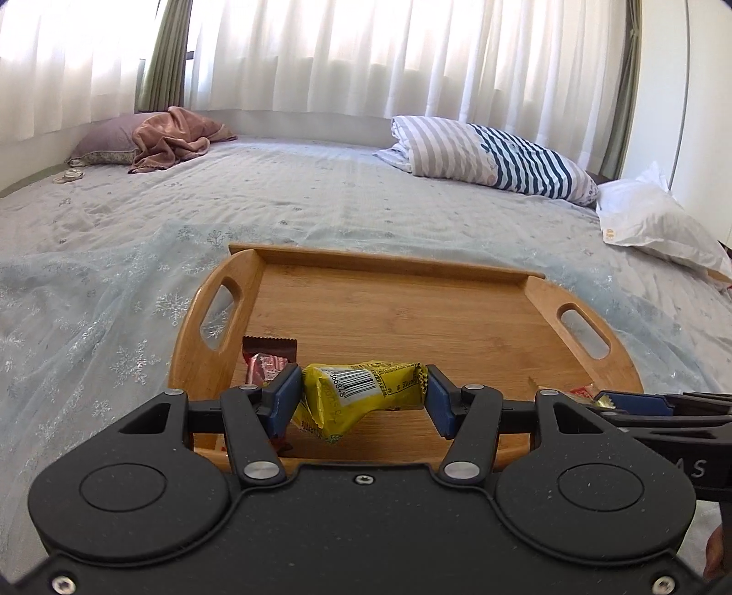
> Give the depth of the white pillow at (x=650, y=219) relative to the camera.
71.0 centimetres.
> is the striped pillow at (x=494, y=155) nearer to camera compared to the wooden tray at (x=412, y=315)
No.
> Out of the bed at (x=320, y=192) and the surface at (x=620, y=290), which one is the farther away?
The bed at (x=320, y=192).
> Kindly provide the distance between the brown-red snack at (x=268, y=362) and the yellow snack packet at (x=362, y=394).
9.3 centimetres.
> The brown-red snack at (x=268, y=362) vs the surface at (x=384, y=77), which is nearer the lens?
The brown-red snack at (x=268, y=362).
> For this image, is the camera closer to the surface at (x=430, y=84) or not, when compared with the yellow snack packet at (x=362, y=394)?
No.
